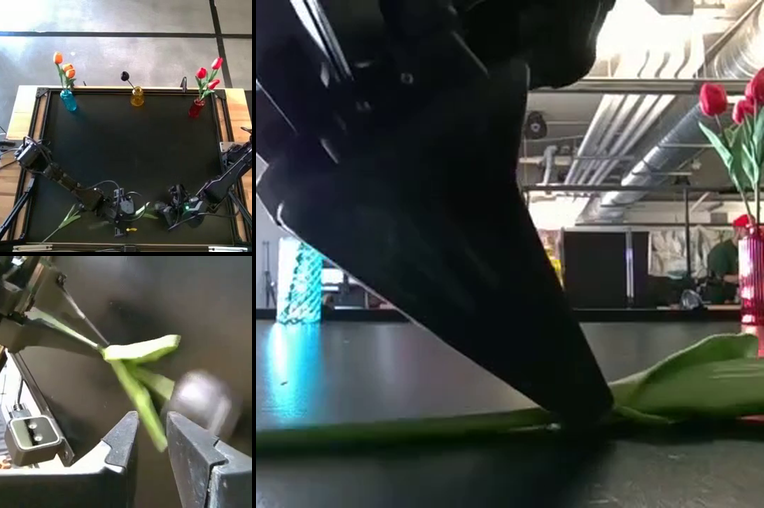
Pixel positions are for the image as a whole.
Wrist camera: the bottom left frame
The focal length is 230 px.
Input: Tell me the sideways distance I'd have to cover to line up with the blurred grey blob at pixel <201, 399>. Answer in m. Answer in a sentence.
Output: Laterally, the blurred grey blob at pixel <201, 399> lies away from the gripper tips by 0.029 m to the right.
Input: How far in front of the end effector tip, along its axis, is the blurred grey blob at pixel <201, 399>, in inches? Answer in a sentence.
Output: The forward offset of the blurred grey blob at pixel <201, 399> from the gripper's fingertips along the gripper's axis is 1.1 in.
